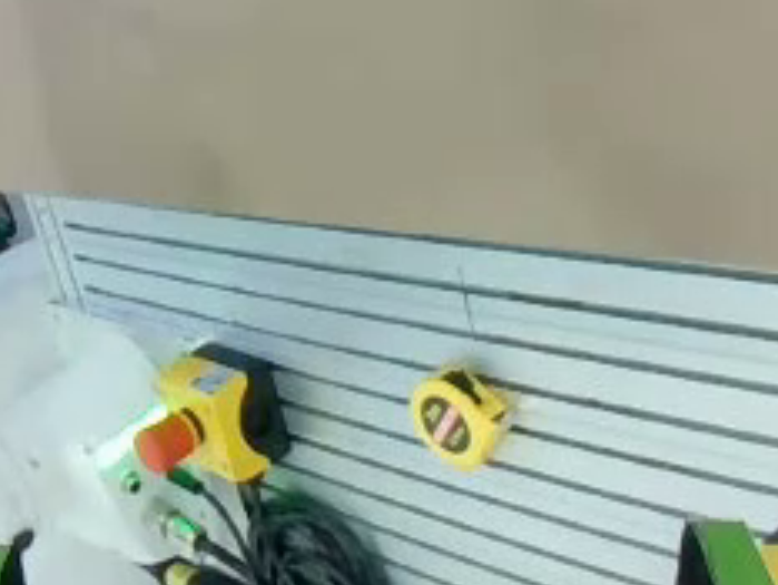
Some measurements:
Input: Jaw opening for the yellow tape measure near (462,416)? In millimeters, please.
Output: 58 mm
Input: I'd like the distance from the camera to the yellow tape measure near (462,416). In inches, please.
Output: 28 in
